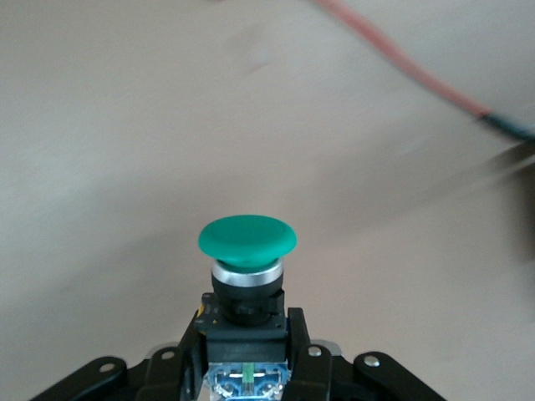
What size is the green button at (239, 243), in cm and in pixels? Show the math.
True size ≈ 3.9 cm
Edge pixels: (199, 243), (296, 243)
Size in pixels = 296 - 199 = 97 px
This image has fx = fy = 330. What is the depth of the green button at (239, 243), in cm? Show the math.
Distance = focal length · true size / size in pixels = 330 · 3.9 / 97 = 13.3 cm
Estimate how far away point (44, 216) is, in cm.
25.9
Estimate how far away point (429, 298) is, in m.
0.311
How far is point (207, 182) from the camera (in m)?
0.263
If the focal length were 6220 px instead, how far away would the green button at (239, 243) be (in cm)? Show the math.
Distance = focal length · true size / size in pixels = 6220 · 3.9 / 97 = 250.1 cm
